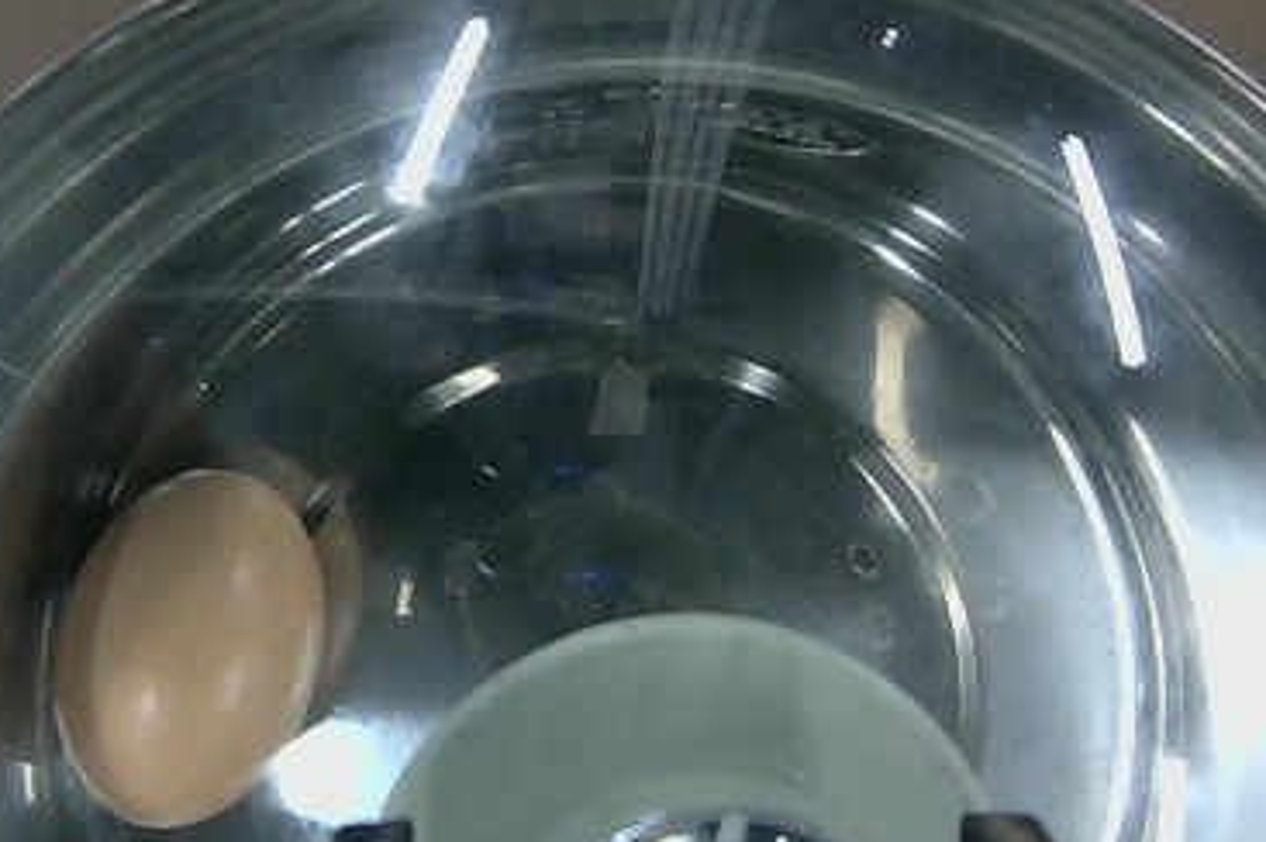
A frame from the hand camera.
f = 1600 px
I'd like to know the width of the egg at (191, 636). -> 43 millimeters
The egg at (191, 636) is how far from the camera? -> 259 millimeters
How far off is the pot at (750, 253) from whoever took this picture? -> 271 millimeters
